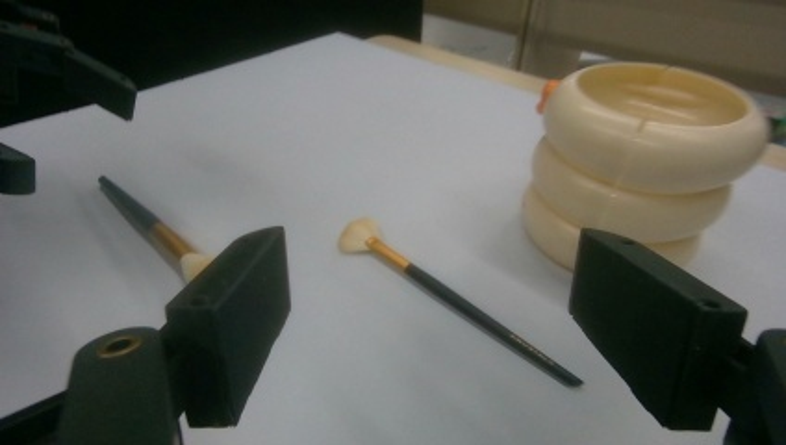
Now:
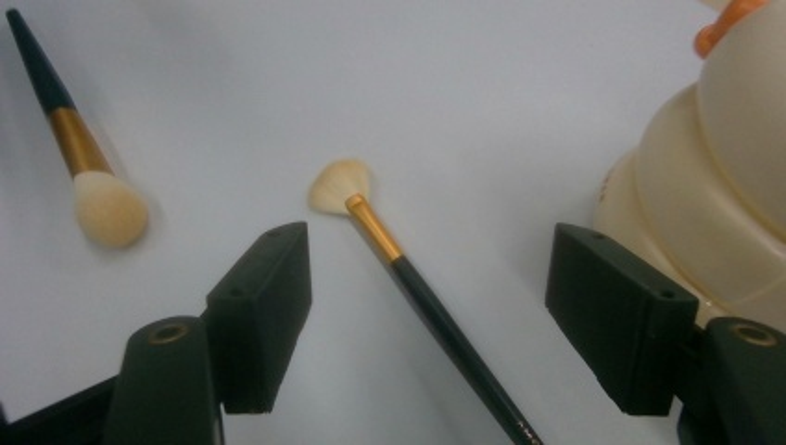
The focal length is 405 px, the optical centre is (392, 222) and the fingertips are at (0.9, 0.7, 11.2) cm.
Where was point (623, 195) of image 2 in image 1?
[535, 203]
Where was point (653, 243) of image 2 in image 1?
[562, 220]
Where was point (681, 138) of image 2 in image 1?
[547, 157]
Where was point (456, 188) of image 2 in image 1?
[435, 223]
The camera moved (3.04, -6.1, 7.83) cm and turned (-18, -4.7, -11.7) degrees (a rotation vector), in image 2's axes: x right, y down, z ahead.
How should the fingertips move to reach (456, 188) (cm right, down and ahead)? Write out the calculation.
Same point in image 1: (435, 223)
Lens distortion: small
Without the rotation = (435, 223) rotated by (18, 4.7, 11.7) degrees = (484, 105)
Shift in y = 105 - 188 = -83 px
Pixels from centre = 105 - 222 = -117 px
Depth = (focal length * move down - pixels from centre * move ahead) / shift = (405 * (-6.1) - (-117) * 7.83) / (-83) = (-2470.5 - (-916.11)) / (-83) = -1554.39 / (-83) = 18.7 cm
Right of the camera = (x - centre x) * depth / focal length = (456 - 392) * 18.7 / 405 = 3.0 cm
Down from the camera = (y - centre y) * depth / focal length = (188 - 222) * 18.7 / 405 = -1.6 cm
From the fingertips = (right, down, depth) - fingertips = (3.0, -1.6, 18.7) - (0.9, 0.7, 11.2) = (2.1, -2.3, 7.5) cm
Would closing now pinch that exact spot? no
